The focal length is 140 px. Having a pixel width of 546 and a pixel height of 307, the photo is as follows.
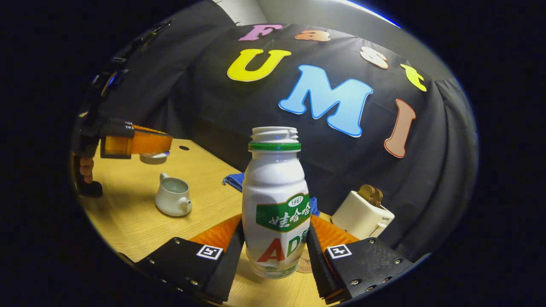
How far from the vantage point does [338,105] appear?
431 millimetres

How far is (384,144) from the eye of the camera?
0.411m

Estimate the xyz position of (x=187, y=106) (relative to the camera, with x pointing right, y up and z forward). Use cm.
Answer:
(-50.8, 33.1, 62.8)

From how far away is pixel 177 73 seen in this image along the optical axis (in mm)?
547

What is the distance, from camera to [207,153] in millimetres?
601

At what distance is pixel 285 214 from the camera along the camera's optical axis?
0.225ft

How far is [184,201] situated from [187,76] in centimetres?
85.3

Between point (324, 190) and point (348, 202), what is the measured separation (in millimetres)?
132

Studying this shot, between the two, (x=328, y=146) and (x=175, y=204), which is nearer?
(x=175, y=204)

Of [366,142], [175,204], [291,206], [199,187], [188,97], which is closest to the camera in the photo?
[291,206]

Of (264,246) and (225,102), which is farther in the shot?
(225,102)

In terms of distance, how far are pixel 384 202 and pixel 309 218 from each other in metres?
0.603

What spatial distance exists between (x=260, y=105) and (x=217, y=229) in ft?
1.713

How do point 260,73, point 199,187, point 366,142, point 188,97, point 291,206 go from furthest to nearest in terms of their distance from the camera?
point 188,97 → point 260,73 → point 366,142 → point 199,187 → point 291,206

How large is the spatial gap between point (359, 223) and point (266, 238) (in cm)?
32.6

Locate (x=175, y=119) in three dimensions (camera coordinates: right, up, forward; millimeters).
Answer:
(-583, 254, 627)

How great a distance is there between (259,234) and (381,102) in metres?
0.639

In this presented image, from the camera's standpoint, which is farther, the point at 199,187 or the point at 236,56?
the point at 236,56

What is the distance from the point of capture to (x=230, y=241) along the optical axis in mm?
71

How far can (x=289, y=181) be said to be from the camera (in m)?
0.074

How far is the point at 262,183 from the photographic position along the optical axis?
0.073m

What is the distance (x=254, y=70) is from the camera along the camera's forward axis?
0.513 meters

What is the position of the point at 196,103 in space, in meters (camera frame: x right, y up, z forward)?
(-0.446, 0.345, 0.636)
